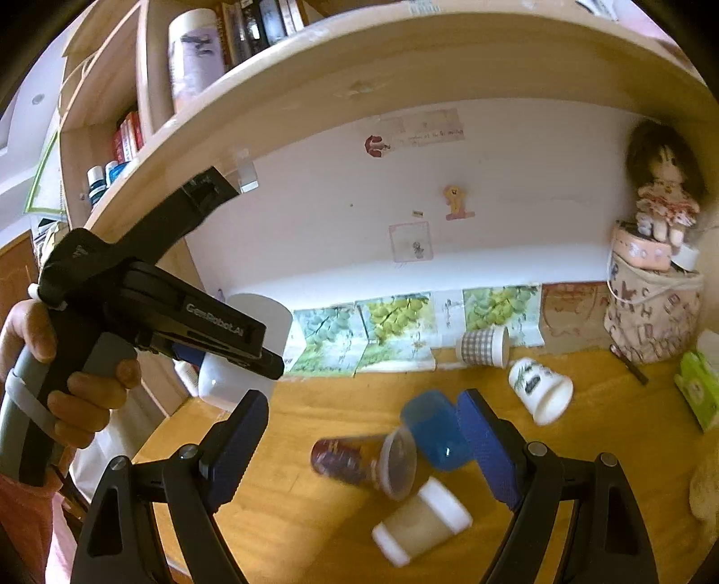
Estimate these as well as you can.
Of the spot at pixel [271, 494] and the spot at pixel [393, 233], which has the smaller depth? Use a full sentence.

In the depth comparison of the spot at pixel [271, 494] and the spot at pixel [393, 233], the closer one is the spot at pixel [271, 494].

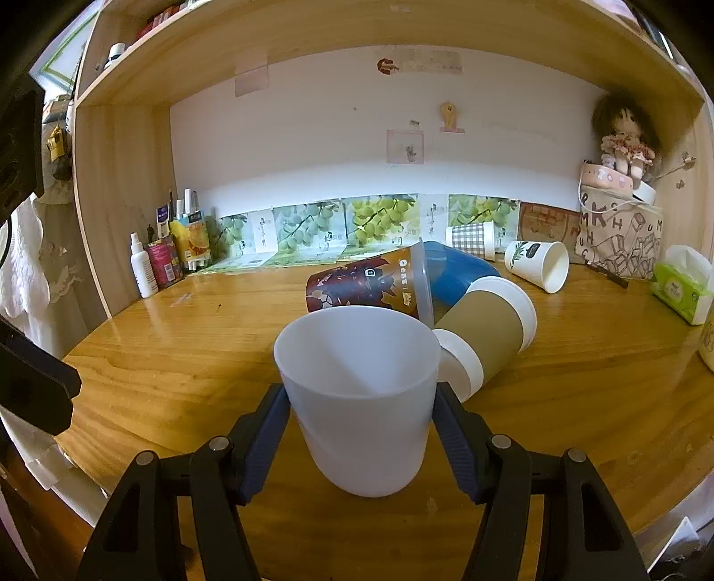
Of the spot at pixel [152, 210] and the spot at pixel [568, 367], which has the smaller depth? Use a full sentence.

In the depth comparison of the spot at pixel [152, 210] and the spot at pixel [568, 367], the closer one is the spot at pixel [568, 367].

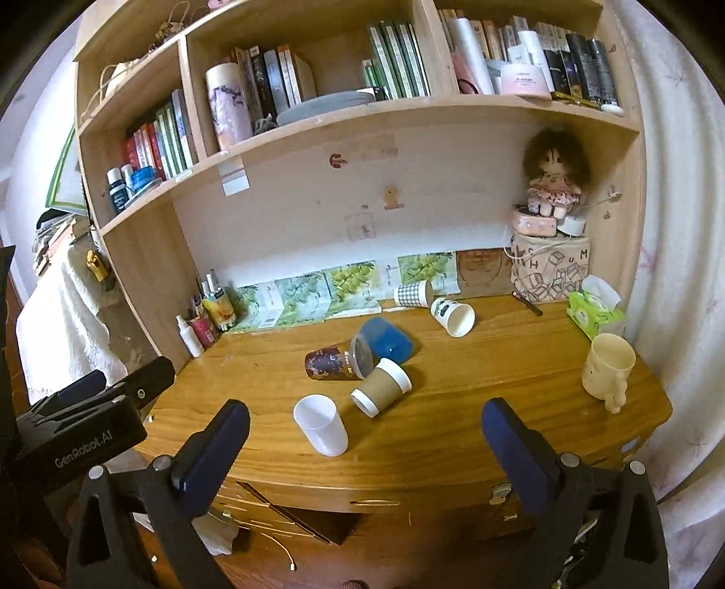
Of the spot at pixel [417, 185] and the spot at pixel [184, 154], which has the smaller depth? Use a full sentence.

In the depth comparison of the spot at pixel [417, 185] and the spot at pixel [184, 154], the closer one is the spot at pixel [184, 154].

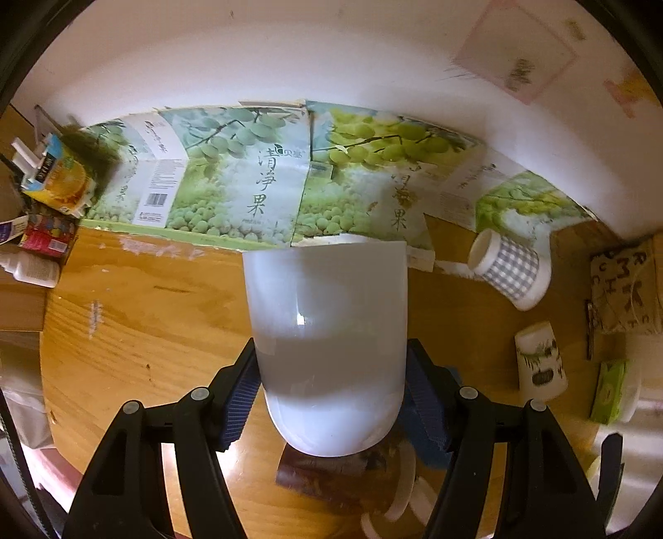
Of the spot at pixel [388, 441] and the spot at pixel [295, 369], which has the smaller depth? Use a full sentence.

In the depth comparison of the spot at pixel [388, 441] and the spot at pixel [295, 369], the closer one is the spot at pixel [295, 369].

